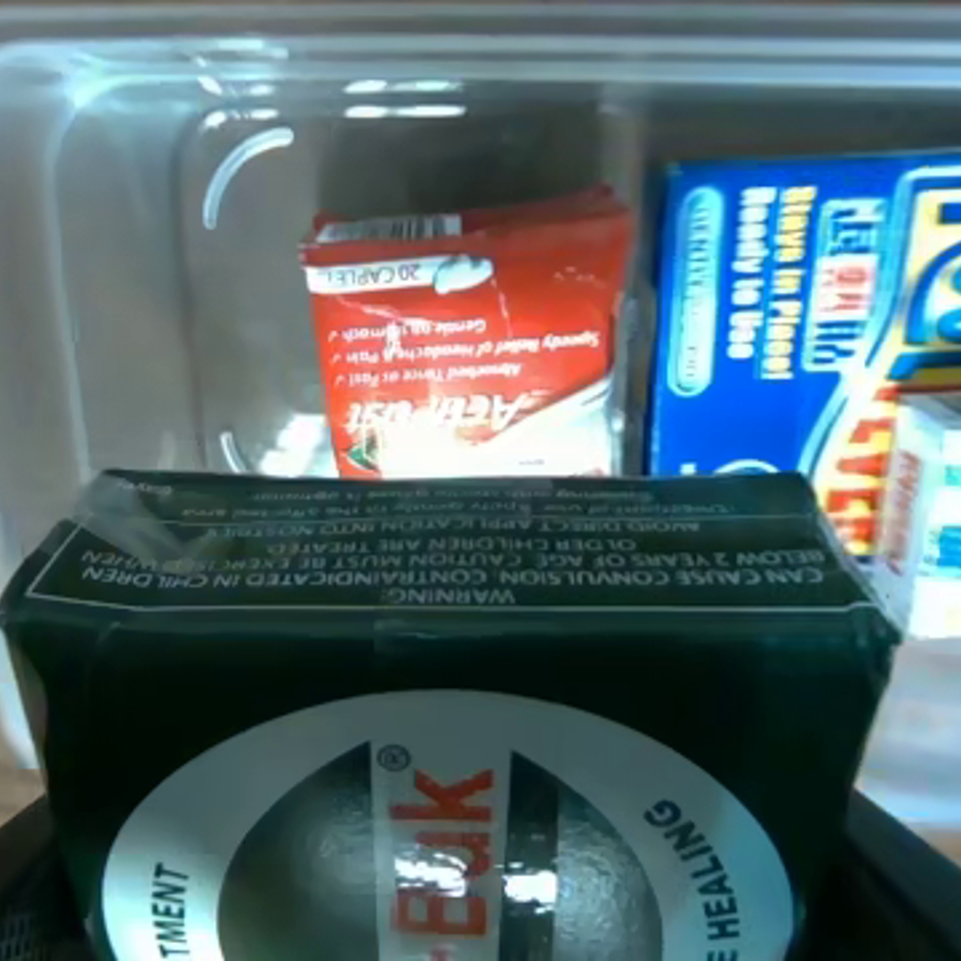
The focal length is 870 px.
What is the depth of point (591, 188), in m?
0.207
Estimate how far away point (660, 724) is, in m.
0.060
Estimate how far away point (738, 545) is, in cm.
6.7
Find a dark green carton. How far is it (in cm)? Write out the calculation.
Position in the image: (455, 716)
Endpoints: (30, 716), (871, 716)
Apparent span = 871 − 30 = 841 px
Actual span ≈ 5.9 cm
Distance = focal length × actual span ÷ apparent span = 870 × 5.9 ÷ 841 = 6.1 cm
